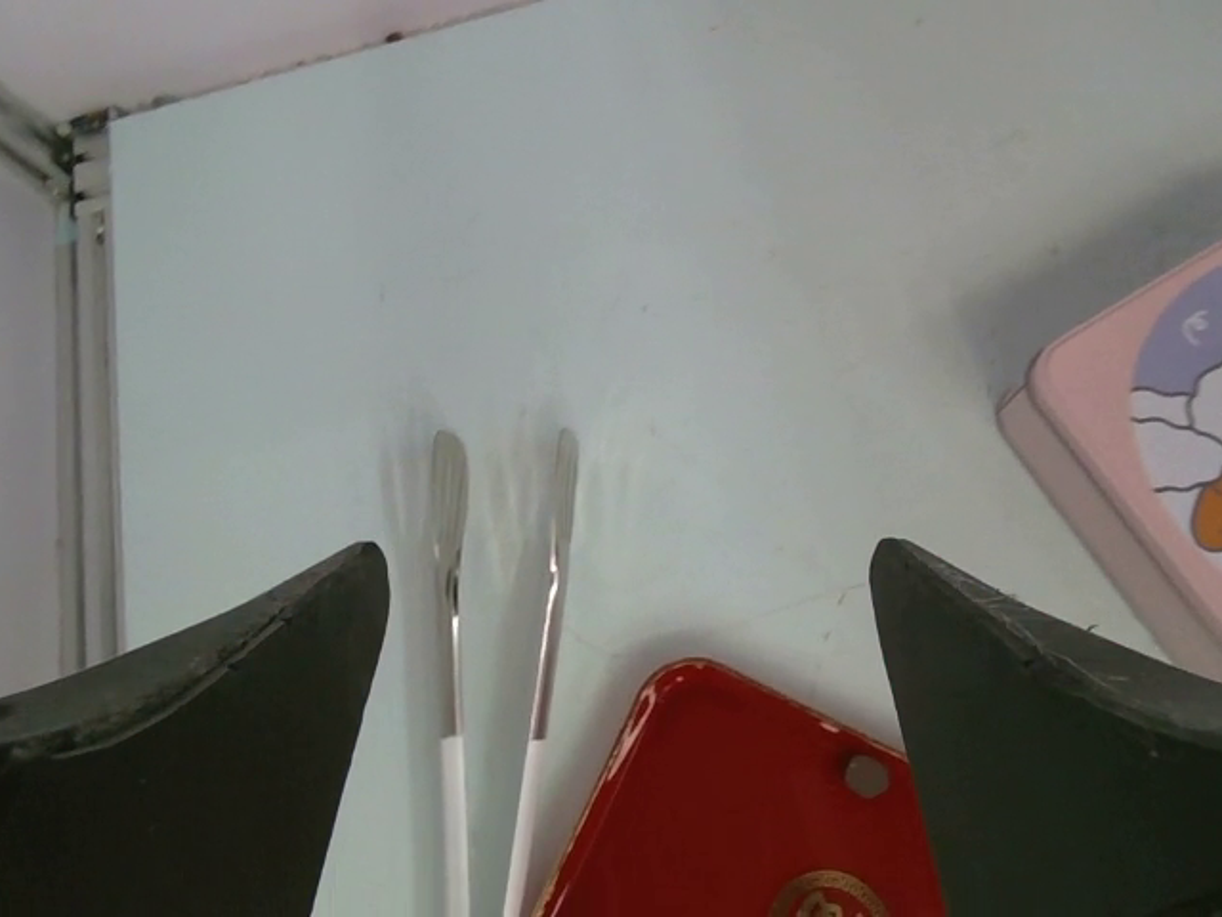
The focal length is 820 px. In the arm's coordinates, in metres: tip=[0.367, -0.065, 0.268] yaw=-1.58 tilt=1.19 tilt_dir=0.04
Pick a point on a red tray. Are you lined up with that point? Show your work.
Red tray: pixel (734, 826)
Where the gripper would land if it went straight down: (708, 654)
Offset right in the picture ≈ 0.010 m
Offset up in the picture ≈ -0.076 m
Picture right, in the arm's axes = (cos(yaw), sin(yaw)) = (cos(-1.58), sin(-1.58)) = (-0.009, -1.000)
Picture up, in the arm's axes = (-sin(yaw), cos(yaw)) = (1.000, -0.009)
Move = offset right · picture right + offset up · picture up = 0.010 · (-0.009, -1.000) + (-0.076) · (1.000, -0.009) = (-0.076, -0.009) m
Target = tip + move = (0.367, -0.065) + (-0.076, -0.009) = (0.291, -0.074) m
Length of the move = √((-0.076)² + (-0.009)²) = 0.077 m
Lined up (within 0.02 m)? 0.077 ≥ 0.02, so no
